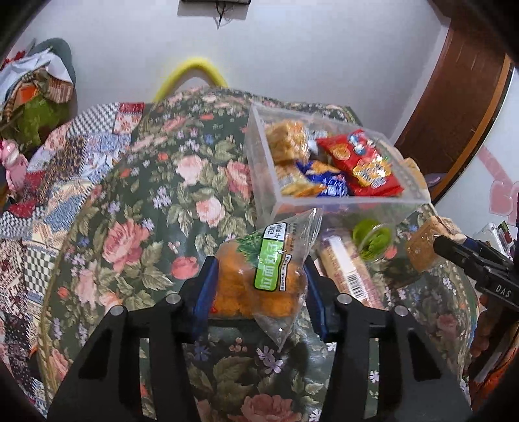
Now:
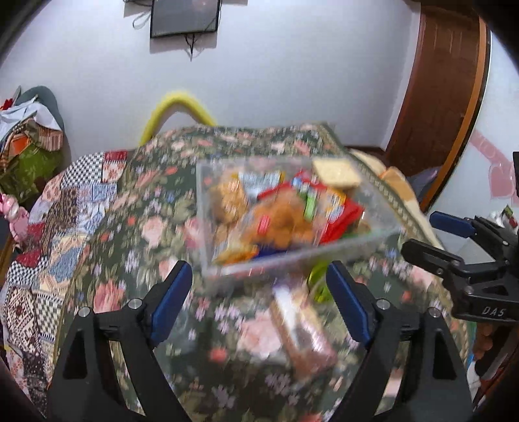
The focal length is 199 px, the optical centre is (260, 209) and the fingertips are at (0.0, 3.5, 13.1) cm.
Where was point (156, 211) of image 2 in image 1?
[194, 149]
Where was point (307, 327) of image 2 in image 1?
[359, 276]
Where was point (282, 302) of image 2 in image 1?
[336, 249]
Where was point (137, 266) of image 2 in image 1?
[168, 204]
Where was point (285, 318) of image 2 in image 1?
[340, 265]
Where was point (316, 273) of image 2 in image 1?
[361, 231]
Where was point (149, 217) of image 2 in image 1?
[185, 154]
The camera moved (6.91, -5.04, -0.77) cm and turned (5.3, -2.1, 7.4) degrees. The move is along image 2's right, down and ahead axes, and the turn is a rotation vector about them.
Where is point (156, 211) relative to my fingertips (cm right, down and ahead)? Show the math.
Match in image 1: (194, 149)
Lens distortion: too large to triangulate
Estimated depth ~ 28.4 cm
Right of the camera ~ -16.3 cm
Down from the camera ~ 0.2 cm
From the fingertips = (right, down, depth) - fingertips = (-16.3, 0.2, 28.4) - (0.0, 3.5, 13.1) = (-16.3, -3.3, 15.3) cm
Would closing now pinch that exact spot? no
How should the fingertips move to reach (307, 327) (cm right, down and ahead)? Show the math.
Match in image 1: (359, 276)
Lens distortion: too large to triangulate
Estimated depth ~ 17.5 cm
Right of the camera ~ 4.8 cm
Down from the camera ~ 12.1 cm
From the fingertips = (right, down, depth) - fingertips = (4.8, 12.1, 17.5) - (0.0, 3.5, 13.1) = (4.8, 8.6, 4.4) cm
Would closing now pinch that exact spot? no
